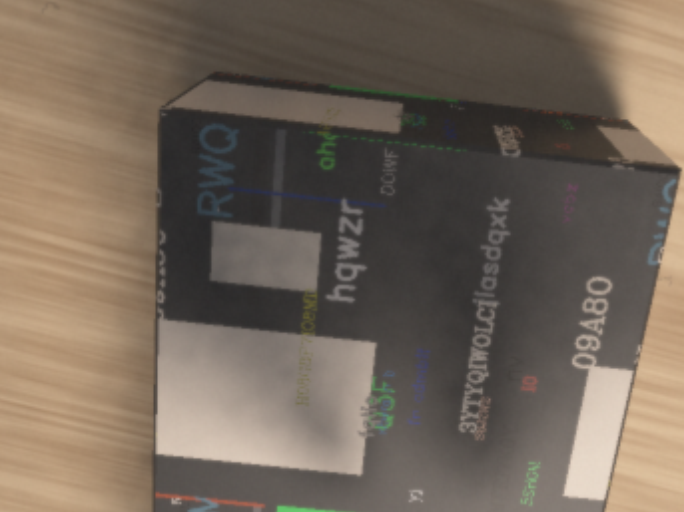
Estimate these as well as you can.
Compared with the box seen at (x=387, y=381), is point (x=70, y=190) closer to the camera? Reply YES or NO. NO
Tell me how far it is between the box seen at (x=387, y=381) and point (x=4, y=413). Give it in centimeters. 9.9 cm
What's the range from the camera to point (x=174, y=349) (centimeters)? 14.9 cm
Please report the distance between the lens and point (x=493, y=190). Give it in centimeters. 13.5 cm
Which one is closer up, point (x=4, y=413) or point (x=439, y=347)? Point (x=439, y=347)
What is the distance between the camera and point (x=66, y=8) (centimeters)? 17.2 cm
